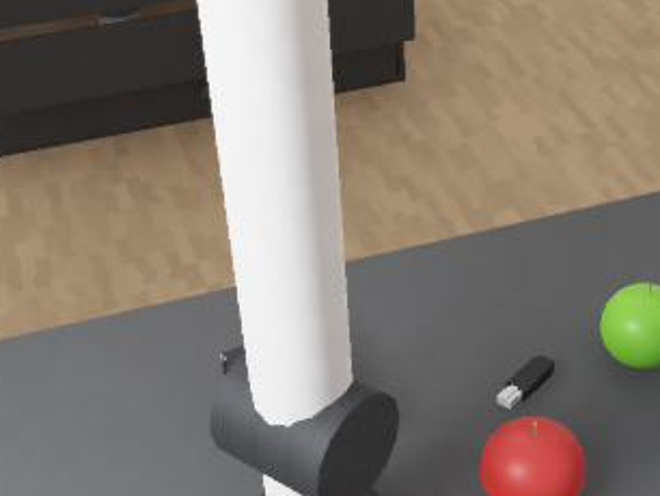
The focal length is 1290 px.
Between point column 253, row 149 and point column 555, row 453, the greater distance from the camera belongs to point column 555, row 453.
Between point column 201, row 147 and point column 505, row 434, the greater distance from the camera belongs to point column 201, row 147.
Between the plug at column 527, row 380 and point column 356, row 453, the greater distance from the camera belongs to the plug at column 527, row 380.
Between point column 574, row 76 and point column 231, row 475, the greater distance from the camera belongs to point column 574, row 76.
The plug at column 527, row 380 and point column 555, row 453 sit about 0.132m from each other.
